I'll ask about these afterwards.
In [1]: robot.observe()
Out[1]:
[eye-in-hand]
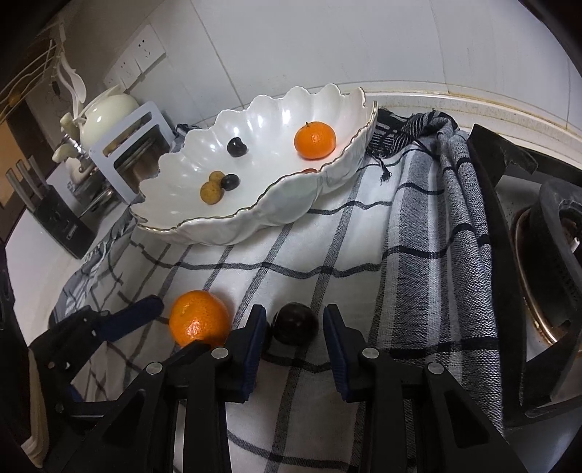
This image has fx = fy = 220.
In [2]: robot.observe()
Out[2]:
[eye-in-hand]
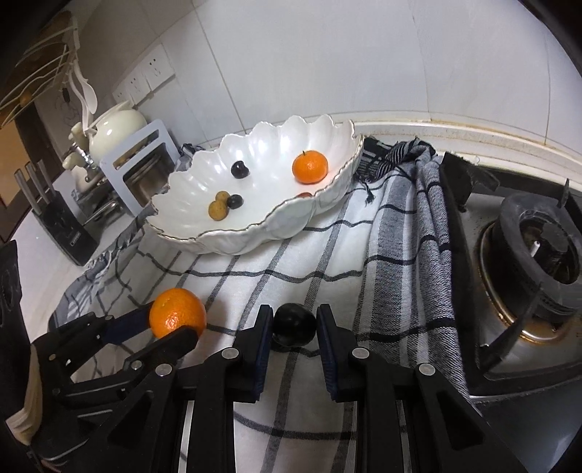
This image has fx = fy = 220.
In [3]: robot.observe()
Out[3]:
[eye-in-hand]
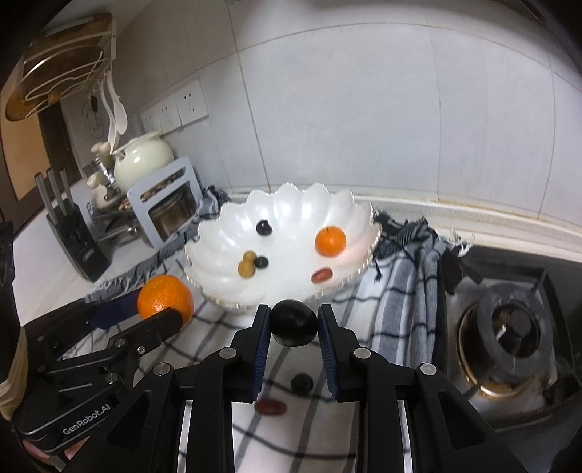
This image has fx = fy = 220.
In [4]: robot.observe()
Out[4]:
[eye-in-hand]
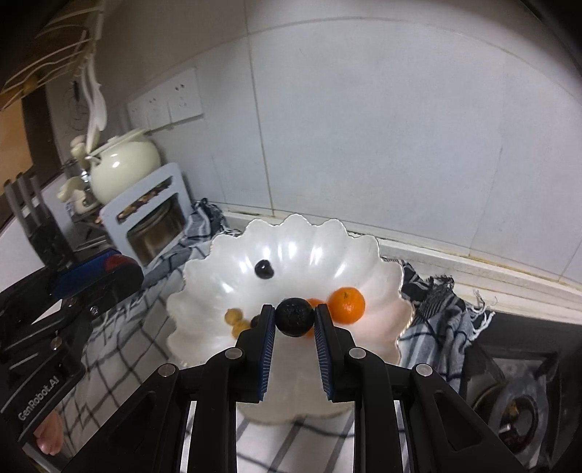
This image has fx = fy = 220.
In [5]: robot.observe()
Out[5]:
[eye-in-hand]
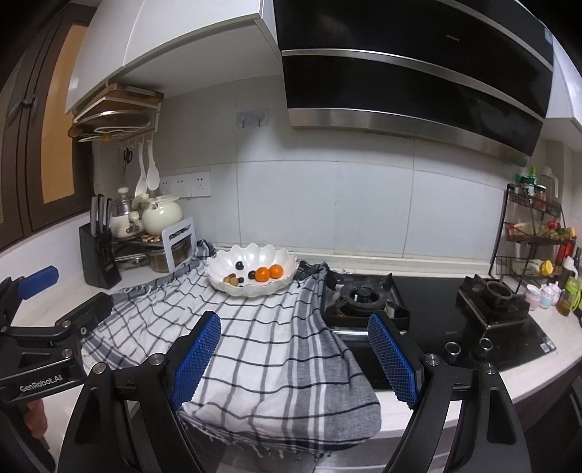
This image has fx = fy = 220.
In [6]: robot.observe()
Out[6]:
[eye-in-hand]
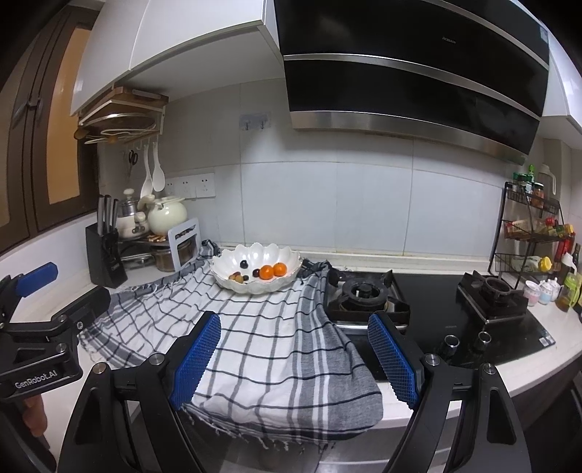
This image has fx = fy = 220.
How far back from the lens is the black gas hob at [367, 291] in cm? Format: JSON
{"result_cm": 53.3}
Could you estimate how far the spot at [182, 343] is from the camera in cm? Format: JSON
{"result_cm": 8.5}
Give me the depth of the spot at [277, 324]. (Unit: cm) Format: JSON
{"result_cm": 49.2}
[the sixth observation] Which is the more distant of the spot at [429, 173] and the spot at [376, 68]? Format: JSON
{"result": "spot at [429, 173]"}
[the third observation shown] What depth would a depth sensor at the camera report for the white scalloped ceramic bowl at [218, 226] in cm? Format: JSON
{"result_cm": 37.7}
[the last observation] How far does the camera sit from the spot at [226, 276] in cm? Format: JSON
{"result_cm": 68.1}
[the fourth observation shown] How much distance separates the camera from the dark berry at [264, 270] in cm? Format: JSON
{"result_cm": 32.5}
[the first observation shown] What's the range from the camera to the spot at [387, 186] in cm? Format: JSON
{"result_cm": 18.8}
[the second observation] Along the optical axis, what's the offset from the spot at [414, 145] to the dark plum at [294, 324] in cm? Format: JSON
{"result_cm": -11.2}
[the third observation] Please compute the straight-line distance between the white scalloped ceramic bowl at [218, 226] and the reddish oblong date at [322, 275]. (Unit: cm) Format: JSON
{"result_cm": 20.6}
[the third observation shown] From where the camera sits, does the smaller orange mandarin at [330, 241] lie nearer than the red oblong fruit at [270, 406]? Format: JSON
{"result": false}
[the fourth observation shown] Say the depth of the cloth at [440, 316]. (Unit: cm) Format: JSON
{"result_cm": 23.3}
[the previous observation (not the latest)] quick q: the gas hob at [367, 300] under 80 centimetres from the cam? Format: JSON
{"result": true}
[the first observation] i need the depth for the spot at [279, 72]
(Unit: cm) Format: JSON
{"result_cm": 26.8}
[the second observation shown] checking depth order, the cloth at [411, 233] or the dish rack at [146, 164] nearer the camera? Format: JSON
{"result": "cloth"}
